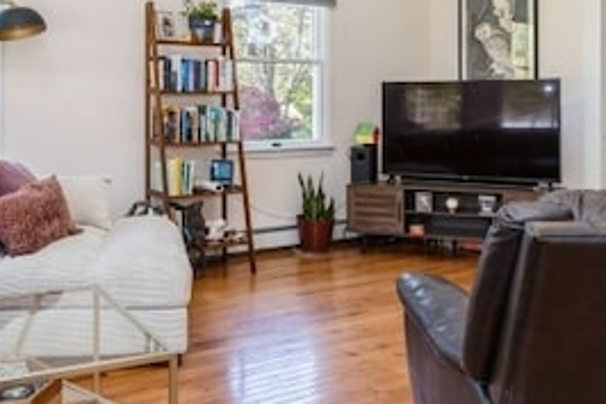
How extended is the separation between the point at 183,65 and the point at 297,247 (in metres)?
1.64

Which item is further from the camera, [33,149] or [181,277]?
[33,149]

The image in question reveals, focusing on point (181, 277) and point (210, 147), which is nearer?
point (181, 277)

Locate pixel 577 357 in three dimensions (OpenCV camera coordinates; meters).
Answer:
(0.53, 0.29, 1.50)

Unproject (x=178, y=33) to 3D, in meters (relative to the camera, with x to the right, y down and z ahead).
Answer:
(-0.82, -1.11, 4.32)

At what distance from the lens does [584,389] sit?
1.55m

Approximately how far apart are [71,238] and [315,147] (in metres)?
2.46

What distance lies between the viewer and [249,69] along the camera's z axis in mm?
4868

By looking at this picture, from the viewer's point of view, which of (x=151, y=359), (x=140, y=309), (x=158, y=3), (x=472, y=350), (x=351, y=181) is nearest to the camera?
(x=472, y=350)

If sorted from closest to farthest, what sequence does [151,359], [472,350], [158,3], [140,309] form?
[472,350] → [151,359] → [140,309] → [158,3]

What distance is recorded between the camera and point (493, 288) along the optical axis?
1.48m

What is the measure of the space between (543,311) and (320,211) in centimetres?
361

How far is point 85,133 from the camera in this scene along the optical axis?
4.10m

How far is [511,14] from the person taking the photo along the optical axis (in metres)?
5.07

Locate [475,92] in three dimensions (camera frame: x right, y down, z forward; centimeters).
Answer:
(116, -78, 487)

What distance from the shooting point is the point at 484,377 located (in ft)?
5.32

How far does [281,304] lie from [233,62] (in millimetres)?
1611

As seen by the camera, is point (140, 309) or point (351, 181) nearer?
point (140, 309)

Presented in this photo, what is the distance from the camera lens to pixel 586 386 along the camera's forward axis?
155 cm

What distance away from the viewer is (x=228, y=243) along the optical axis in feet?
14.7

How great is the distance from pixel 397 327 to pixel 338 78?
228 centimetres

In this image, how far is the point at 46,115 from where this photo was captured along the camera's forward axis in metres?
3.93

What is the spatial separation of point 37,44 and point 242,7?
1539mm
